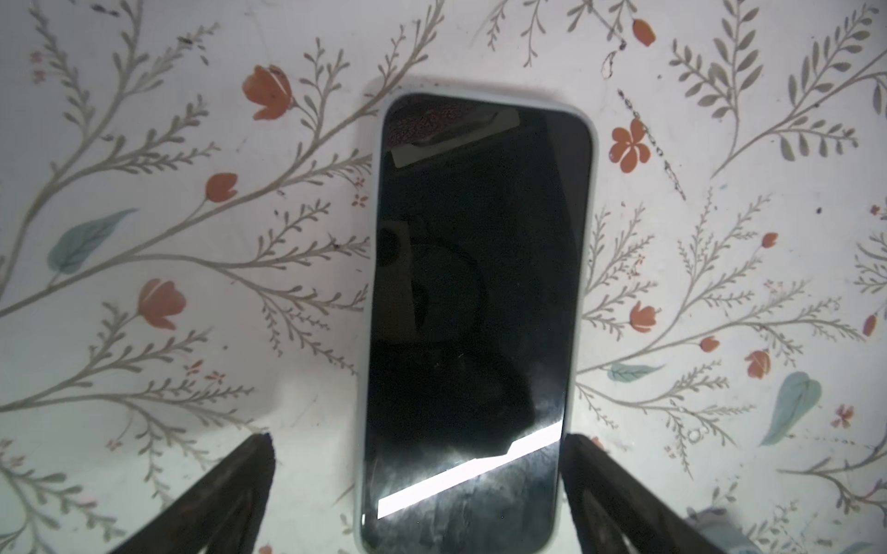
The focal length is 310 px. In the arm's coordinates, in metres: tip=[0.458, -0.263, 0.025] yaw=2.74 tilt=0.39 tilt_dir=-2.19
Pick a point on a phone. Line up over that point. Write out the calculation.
Phone: at (485, 162)
Where the gripper would land: (419, 427)
Offset right in the picture: about 0.021 m
Offset up in the picture: about 0.083 m
Picture right, in the arm's axes = (cos(yaw), sin(yaw)) = (cos(2.74), sin(2.74)) = (-0.920, 0.391)
Picture up, in the arm's axes = (-sin(yaw), cos(yaw)) = (-0.391, -0.920)
Move = offset right * picture right + offset up * picture up = 0.021 * (-0.920, 0.391) + 0.083 * (-0.391, -0.920) = (-0.052, -0.068) m
Target = tip + move = (0.458, -0.263) + (-0.052, -0.068) = (0.406, -0.331) m
Distance to move = sqrt((-0.052)^2 + (-0.068)^2) = 0.086 m
Lined up already (within 0.02 m)? 0.086 >= 0.02, so no
